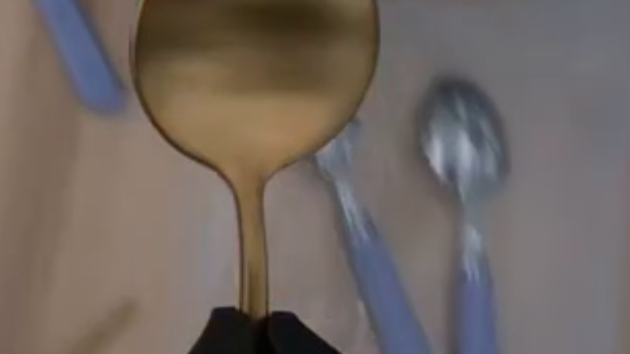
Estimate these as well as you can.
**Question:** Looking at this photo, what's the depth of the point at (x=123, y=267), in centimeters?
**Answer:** 25.6

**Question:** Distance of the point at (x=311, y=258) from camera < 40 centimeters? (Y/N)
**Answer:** Y

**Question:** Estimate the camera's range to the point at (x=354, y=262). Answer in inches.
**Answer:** 10.5

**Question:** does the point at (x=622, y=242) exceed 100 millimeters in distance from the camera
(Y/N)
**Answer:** Y

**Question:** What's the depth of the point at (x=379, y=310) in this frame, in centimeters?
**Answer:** 26.5

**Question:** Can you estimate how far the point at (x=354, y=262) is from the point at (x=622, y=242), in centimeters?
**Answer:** 11.0

